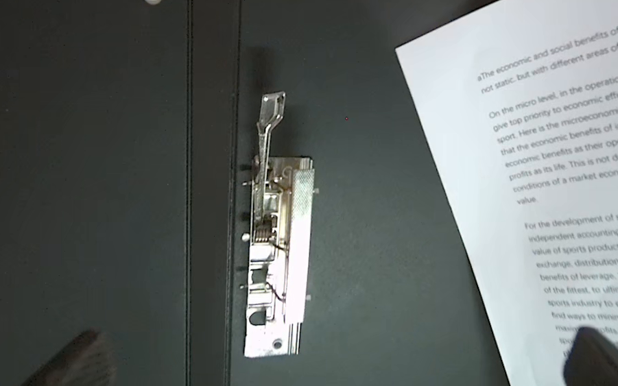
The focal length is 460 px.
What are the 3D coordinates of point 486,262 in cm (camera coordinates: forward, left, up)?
(25.1, -9.4, -3.3)

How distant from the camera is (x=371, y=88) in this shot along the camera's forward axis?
208 mm

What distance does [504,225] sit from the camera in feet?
0.769

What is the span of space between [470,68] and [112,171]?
0.549 feet

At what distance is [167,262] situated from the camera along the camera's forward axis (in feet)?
0.741

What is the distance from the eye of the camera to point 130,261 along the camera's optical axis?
0.222m

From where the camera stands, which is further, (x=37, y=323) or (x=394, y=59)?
(x=37, y=323)

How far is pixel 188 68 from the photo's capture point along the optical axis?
191 mm

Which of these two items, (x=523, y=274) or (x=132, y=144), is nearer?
(x=132, y=144)

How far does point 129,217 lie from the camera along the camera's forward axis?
21.4 centimetres

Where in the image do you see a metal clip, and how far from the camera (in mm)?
[280,238], 225 mm

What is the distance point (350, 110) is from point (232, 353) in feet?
0.429

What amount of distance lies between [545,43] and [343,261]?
0.137 meters

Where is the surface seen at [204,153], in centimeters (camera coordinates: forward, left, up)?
(20.7, 4.6, 1.8)

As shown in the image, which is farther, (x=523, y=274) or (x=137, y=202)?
(x=523, y=274)

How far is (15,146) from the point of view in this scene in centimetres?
19.2

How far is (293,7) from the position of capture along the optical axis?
0.187m

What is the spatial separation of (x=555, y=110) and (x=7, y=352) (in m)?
0.267
